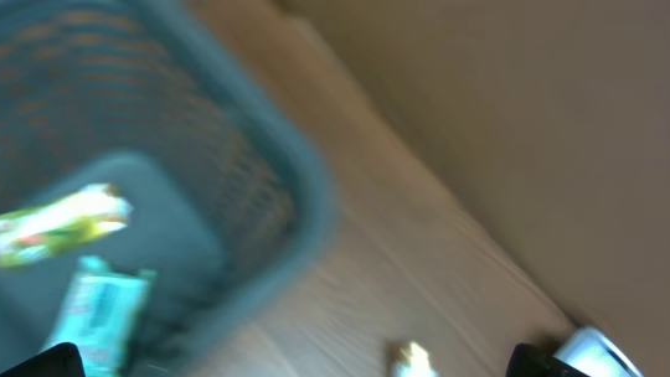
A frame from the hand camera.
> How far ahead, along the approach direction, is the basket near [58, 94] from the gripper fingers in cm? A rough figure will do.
Still 33 centimeters.
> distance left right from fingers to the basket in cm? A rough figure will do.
22 centimeters to the left, roughly.
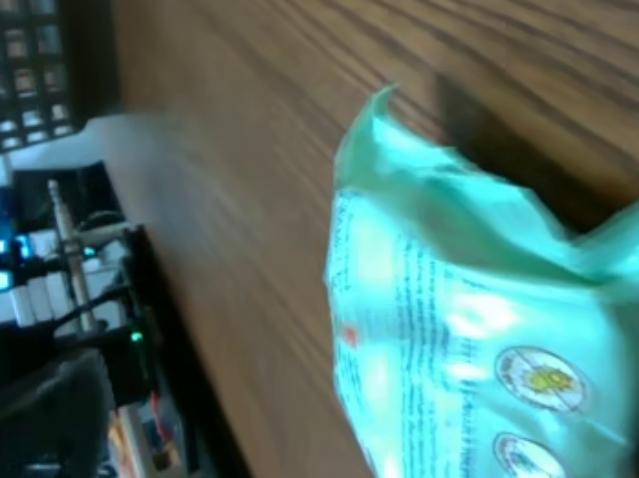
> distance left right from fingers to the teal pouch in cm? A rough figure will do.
2 centimeters to the right, roughly.
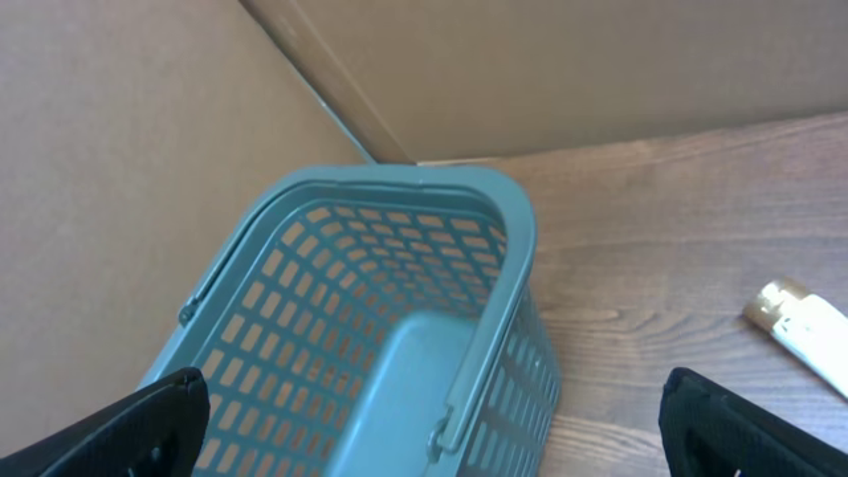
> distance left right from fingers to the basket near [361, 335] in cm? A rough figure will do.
8 centimeters to the left, roughly.
